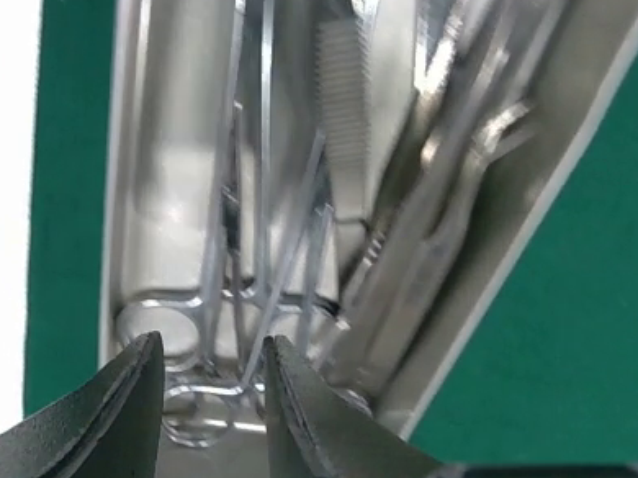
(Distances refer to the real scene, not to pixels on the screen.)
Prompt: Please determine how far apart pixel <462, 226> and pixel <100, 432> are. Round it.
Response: 11 centimetres

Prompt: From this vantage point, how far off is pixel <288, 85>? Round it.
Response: 15 centimetres

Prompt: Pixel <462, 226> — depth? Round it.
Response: 16 centimetres

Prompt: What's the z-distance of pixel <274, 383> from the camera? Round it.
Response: 11 centimetres

